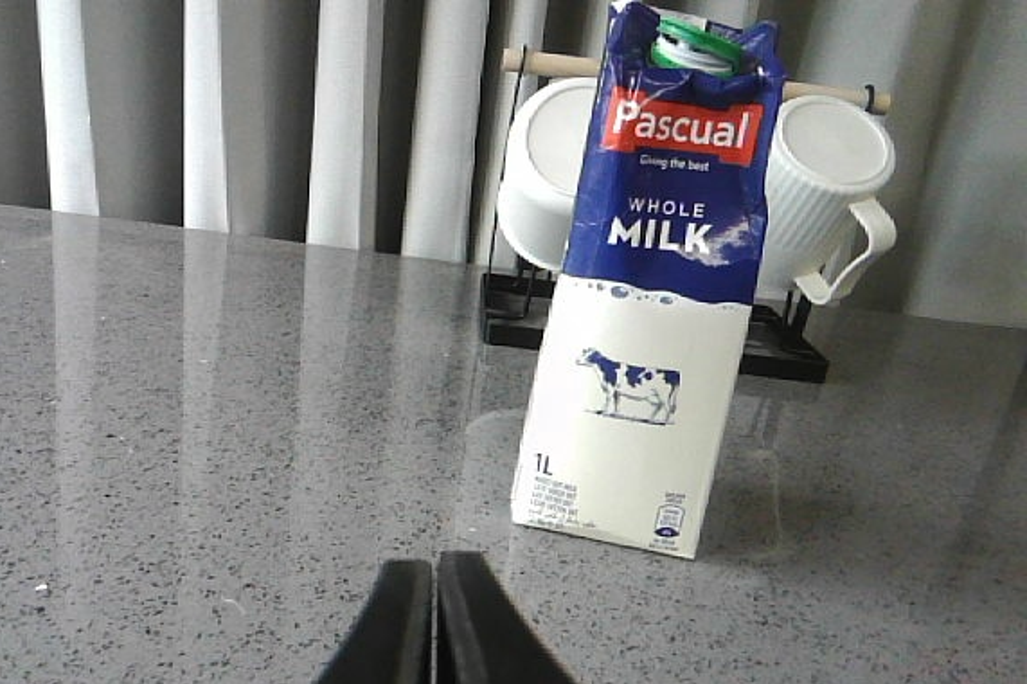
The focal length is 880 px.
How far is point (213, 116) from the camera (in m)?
0.715
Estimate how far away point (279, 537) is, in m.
0.334
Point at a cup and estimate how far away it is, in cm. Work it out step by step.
Pixel: (833, 157)
Edges: (823, 303), (838, 99)
Apparent size = √((838 - 823)² + (303 - 99)²) = 205 px
Actual size ≈ 12.0 cm
Distance = focal length · actual size / apparent size = 880 · 12.0 / 205 = 51.5 cm
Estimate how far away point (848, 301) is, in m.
0.795
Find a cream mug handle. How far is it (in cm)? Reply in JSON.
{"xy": [869, 211], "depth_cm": 49.4}
